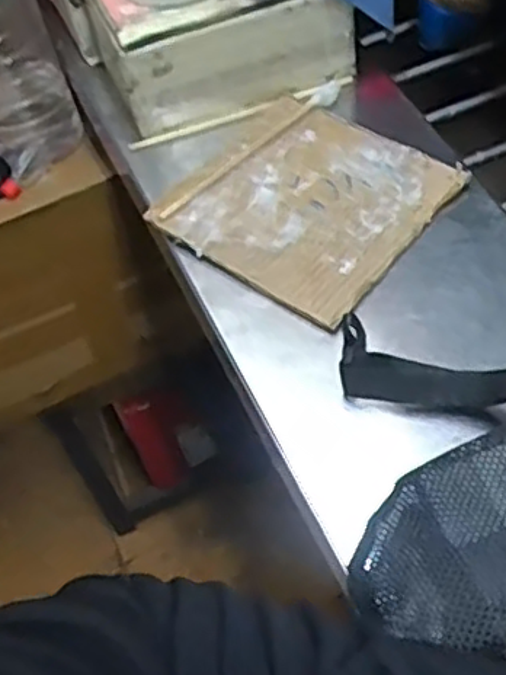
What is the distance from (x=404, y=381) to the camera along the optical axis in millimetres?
520

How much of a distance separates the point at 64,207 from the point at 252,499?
2.252ft

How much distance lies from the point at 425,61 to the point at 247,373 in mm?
405

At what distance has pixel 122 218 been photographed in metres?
0.875

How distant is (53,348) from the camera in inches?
38.22

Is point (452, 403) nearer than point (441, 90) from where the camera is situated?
Yes

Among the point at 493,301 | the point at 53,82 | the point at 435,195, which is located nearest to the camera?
the point at 493,301

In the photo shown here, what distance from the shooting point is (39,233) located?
83.7 cm

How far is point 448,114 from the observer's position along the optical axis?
0.764m

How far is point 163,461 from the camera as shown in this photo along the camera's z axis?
1333 mm

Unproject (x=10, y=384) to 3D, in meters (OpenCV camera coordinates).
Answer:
(-0.274, 0.056, 0.973)

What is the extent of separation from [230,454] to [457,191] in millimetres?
821

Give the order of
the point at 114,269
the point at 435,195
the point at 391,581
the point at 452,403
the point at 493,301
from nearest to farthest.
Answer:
the point at 391,581, the point at 452,403, the point at 493,301, the point at 435,195, the point at 114,269

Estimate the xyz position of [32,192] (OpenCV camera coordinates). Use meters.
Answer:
(-0.211, -0.138, 0.843)

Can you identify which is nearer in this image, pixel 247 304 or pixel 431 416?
pixel 431 416

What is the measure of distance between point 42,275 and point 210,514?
629mm

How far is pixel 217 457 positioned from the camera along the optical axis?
53.99 inches

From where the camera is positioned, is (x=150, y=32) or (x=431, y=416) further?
(x=150, y=32)

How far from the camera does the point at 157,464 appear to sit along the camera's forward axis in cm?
133.3

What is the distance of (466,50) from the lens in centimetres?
81.6

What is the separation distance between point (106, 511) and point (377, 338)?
92.1 cm

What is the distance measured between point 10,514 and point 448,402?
106.5 cm

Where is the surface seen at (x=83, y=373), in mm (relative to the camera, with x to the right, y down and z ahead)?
(-204, 45, 1027)
